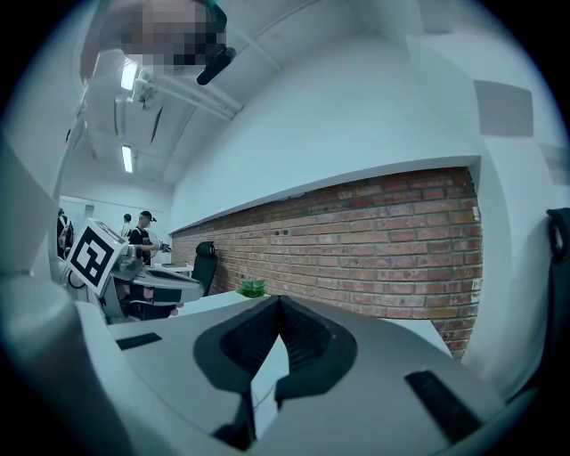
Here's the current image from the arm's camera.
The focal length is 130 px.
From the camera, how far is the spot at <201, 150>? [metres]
2.12
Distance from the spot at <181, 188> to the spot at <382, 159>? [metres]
3.74
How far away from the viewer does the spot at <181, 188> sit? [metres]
2.72
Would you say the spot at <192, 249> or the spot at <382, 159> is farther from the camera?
spot at <192, 249>
